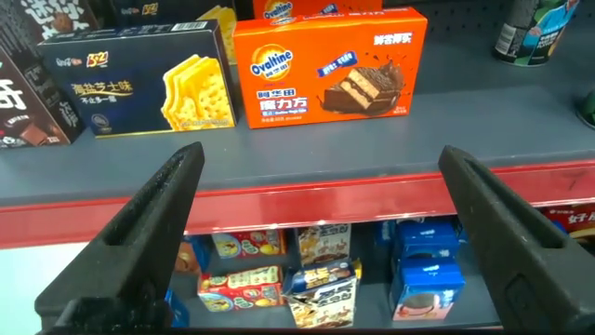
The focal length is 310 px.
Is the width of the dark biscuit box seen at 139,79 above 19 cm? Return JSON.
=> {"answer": false}
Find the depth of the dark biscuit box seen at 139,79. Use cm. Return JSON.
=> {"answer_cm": 29}
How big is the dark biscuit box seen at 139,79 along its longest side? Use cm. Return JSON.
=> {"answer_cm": 17}
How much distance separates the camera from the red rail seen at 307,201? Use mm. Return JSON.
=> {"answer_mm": 280}
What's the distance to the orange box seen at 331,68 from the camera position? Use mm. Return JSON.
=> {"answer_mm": 294}
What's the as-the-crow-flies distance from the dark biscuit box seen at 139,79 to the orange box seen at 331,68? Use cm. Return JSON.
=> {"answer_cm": 19}
